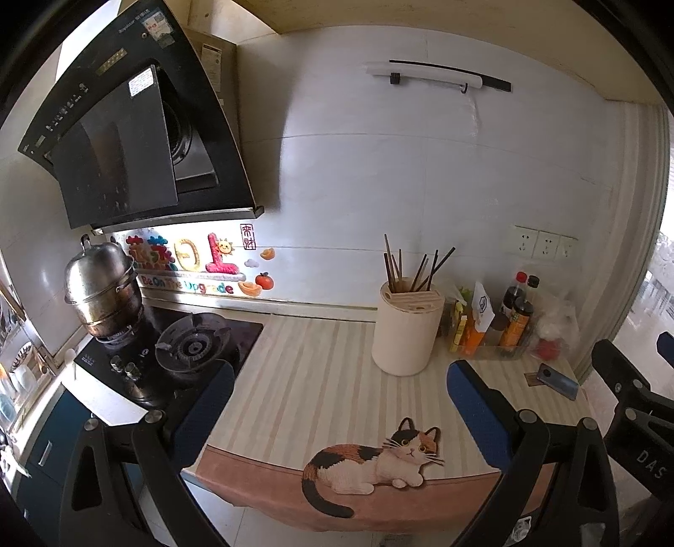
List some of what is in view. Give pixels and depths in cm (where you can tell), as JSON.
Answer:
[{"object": "range hood", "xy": [127, 126]}, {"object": "gas stove", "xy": [185, 349], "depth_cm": 58.0}, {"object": "cream cylindrical utensil holder", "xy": [405, 333], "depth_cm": 49.2}, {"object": "phone", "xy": [558, 381]}, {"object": "steel pot", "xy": [103, 286]}]

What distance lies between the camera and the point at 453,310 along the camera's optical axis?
1.907 feet

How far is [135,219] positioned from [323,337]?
2.191ft

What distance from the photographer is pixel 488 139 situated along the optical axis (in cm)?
43.1

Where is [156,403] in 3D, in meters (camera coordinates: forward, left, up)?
(0.451, 0.430, -0.282)

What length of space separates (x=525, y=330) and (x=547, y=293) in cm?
12.4

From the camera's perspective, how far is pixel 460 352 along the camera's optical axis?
1.929ft

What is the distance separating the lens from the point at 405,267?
633 mm

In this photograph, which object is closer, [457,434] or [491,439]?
[491,439]

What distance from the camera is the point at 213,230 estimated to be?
2.155 feet

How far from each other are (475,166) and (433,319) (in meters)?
0.350

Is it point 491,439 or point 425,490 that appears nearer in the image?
point 491,439

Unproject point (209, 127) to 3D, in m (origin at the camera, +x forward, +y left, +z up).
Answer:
(0.365, 0.235, 0.286)

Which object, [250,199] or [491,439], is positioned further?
[250,199]

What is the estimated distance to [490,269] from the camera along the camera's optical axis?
1.940 feet

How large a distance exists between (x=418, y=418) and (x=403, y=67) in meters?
0.699

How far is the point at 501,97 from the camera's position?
0.365 m

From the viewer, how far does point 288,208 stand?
0.598 m
